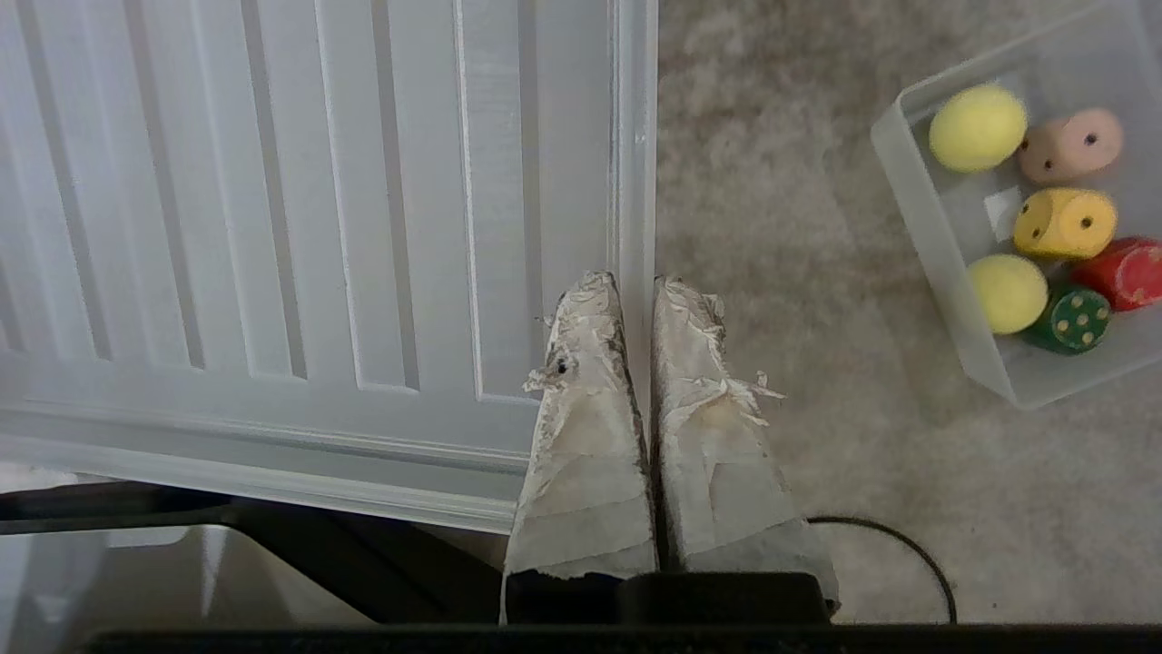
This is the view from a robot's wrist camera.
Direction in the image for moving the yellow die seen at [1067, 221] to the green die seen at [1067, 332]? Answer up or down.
down

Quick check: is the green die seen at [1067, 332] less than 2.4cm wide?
No.

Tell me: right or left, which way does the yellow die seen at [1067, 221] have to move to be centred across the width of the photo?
left

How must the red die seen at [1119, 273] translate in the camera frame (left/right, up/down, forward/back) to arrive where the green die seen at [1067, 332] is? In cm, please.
left: 3.7, down: 4.6, forward: 0.6

